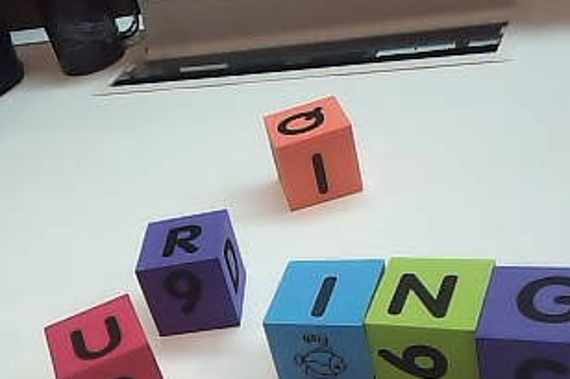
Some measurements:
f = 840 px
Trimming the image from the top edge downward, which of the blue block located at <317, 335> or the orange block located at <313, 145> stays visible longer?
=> The blue block.
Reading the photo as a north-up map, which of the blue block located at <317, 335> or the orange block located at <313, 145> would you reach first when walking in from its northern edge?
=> The orange block.
